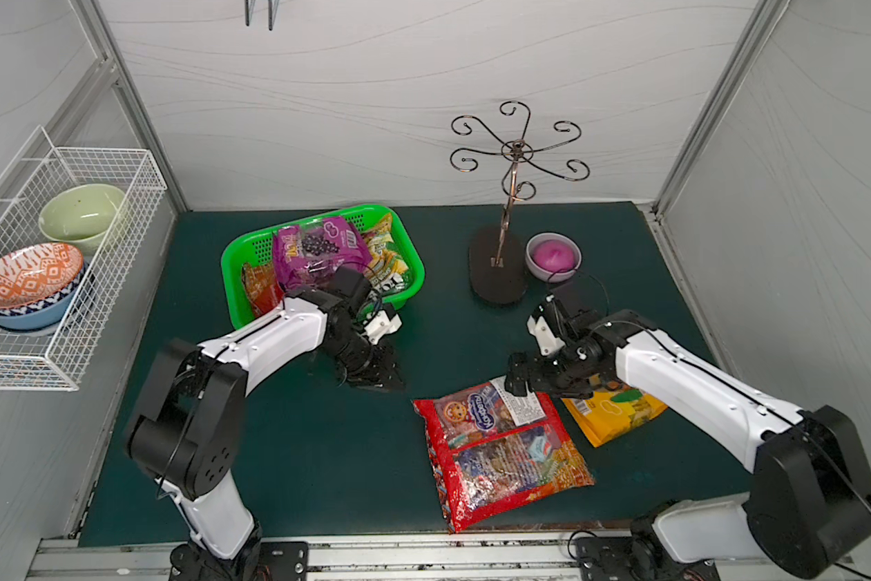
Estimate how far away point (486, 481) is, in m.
0.79
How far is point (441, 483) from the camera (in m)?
0.82
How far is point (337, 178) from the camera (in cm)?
117.5
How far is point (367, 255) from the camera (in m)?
1.03
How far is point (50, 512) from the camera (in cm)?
79.4
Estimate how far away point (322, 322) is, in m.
0.65
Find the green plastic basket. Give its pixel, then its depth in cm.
(261, 249), 107.9 cm
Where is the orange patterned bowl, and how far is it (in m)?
(29, 273), 0.651 m
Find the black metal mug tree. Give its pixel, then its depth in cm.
(499, 262), 110.9 cm
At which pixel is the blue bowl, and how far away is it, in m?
(49, 313), 0.579 m
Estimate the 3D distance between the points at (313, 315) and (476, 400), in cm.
38.2
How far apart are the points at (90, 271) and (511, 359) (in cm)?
60.0
